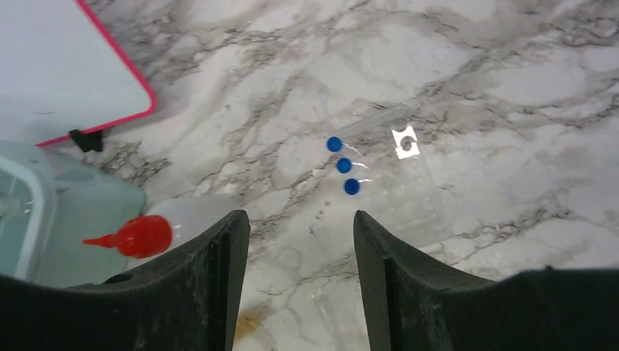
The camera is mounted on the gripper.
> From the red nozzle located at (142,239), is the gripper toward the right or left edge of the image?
right
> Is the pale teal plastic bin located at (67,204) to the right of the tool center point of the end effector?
No
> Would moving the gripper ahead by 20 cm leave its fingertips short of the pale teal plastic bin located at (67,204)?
No
